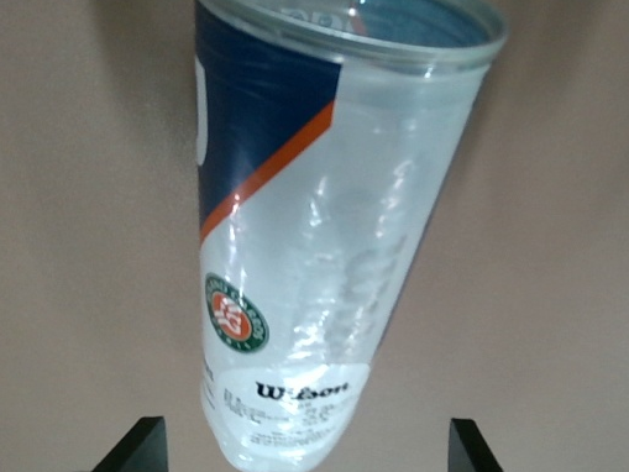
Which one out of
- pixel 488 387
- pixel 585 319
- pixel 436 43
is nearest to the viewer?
pixel 436 43

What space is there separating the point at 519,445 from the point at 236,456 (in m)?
0.258

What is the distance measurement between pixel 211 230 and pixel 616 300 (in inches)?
8.93

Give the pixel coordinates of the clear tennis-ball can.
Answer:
[308,224]

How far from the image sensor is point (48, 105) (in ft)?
0.573

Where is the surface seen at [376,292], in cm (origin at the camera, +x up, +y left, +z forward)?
(-1.6, -1.8, 13.8)

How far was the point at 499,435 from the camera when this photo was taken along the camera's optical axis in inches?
13.64

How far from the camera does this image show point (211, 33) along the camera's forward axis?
100 millimetres

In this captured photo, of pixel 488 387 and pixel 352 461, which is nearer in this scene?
pixel 488 387

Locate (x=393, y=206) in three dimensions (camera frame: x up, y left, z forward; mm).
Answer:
(7, -19, 115)

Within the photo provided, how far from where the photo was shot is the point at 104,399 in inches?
11.73

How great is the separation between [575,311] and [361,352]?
0.159 metres

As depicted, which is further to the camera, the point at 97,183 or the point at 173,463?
the point at 173,463

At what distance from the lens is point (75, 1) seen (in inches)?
6.04

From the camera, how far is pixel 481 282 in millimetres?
237

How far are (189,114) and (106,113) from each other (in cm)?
2.9

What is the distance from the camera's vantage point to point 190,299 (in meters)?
0.241

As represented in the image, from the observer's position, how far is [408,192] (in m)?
0.115
